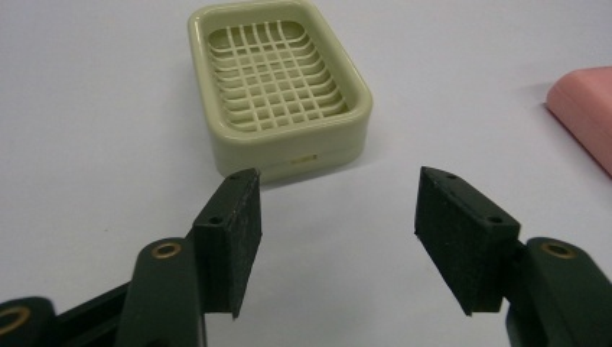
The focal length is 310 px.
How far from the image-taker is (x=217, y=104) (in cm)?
15.2

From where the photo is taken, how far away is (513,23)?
0.887 ft

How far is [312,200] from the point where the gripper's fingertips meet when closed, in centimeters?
4.8

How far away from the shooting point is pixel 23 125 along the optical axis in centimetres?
17.8

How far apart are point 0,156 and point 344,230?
0.606 feet

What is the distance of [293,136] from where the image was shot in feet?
0.476

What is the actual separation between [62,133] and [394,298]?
0.645 ft

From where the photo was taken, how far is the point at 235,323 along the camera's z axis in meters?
0.126

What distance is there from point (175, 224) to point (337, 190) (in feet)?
0.268

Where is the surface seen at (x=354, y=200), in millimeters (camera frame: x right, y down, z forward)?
(25, 14, 162)

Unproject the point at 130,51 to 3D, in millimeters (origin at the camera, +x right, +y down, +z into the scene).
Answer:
(-125, -87, 222)

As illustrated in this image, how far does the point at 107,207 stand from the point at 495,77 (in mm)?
262

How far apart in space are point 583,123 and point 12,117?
33.7 centimetres

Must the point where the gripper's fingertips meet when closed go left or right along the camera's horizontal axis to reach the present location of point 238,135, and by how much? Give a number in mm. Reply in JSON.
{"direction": "left", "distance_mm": 40}

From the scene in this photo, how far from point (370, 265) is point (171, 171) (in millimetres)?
112

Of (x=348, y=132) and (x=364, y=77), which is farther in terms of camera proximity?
(x=364, y=77)

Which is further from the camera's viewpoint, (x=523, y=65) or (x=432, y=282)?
(x=523, y=65)

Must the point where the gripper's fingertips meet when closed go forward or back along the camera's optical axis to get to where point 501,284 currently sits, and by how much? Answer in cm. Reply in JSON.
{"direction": "back", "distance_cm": 4.2}

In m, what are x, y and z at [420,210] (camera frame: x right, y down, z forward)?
(0.036, 0.011, 0.099)

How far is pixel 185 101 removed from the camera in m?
0.196

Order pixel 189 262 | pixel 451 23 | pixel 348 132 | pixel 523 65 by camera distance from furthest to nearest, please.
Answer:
pixel 451 23 → pixel 523 65 → pixel 348 132 → pixel 189 262

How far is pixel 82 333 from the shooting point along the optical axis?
5.8cm

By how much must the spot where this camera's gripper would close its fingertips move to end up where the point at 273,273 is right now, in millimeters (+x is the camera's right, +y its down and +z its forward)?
(-24, 37, 24)

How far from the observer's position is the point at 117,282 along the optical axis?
0.132 meters

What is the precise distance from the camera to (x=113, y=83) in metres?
0.202

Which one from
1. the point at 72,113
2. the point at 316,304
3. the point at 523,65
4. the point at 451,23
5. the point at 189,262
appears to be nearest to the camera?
the point at 189,262

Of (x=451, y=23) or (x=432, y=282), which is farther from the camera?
(x=451, y=23)
